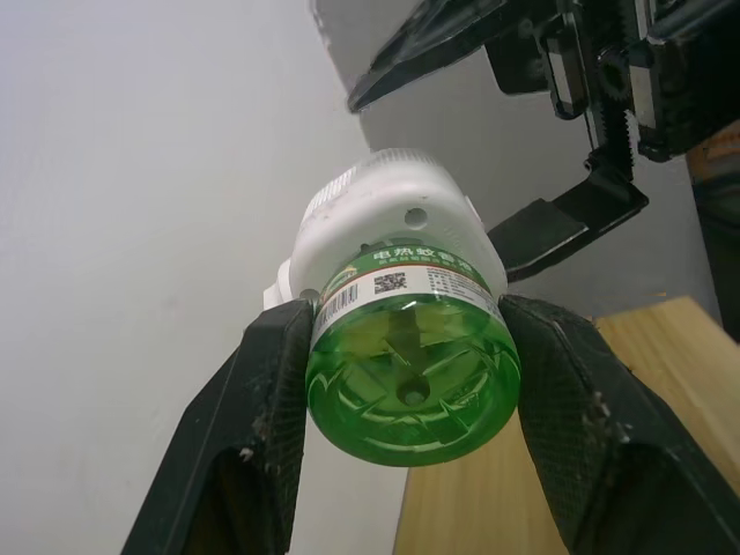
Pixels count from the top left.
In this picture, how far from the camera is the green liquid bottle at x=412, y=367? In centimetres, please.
8.2 centimetres
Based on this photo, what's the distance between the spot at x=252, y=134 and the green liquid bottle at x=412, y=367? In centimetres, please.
32.9 centimetres
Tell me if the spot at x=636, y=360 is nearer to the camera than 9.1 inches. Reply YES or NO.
NO
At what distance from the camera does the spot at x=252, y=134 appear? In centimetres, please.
36.8 centimetres
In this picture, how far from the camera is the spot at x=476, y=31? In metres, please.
0.108 metres
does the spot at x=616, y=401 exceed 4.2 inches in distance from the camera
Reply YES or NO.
NO
